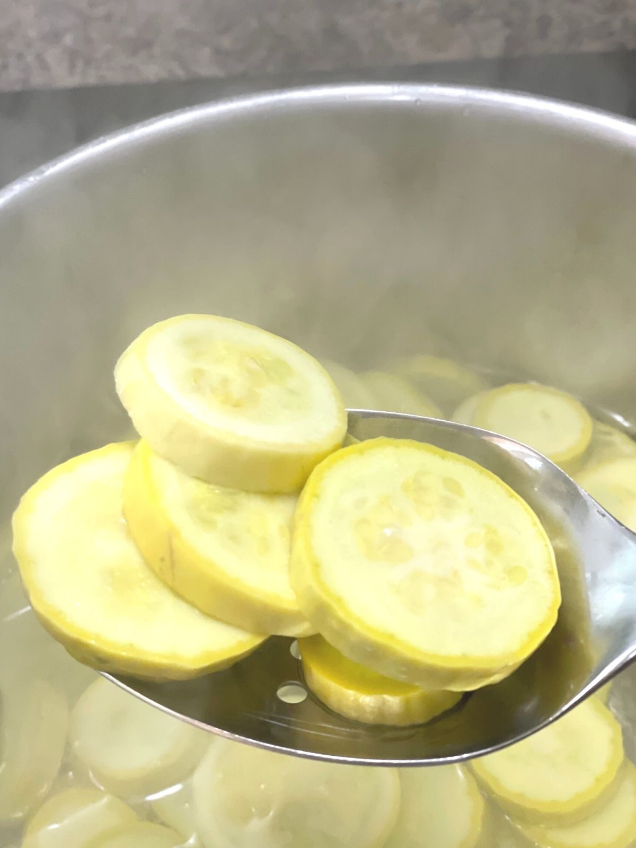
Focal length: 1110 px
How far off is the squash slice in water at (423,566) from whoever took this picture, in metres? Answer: The range from the camera to the squash slice in water at (423,566) is 0.182 m.
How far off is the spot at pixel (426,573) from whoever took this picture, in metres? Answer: The range from the camera to the spot at pixel (426,573) is 0.181 m.
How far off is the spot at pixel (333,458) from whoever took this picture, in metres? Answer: The range from the camera to the spot at pixel (333,458) is 0.189 m.
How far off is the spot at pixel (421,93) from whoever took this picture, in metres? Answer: The range from the camera to the spot at pixel (421,93) is 0.234 m.
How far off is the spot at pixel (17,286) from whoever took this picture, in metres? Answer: The range from the camera to the spot at pixel (17,286) is 0.222 m.
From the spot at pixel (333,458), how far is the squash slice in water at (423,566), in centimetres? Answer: Taking depth into account, the spot at pixel (333,458) and the squash slice in water at (423,566) are 2.4 cm apart.
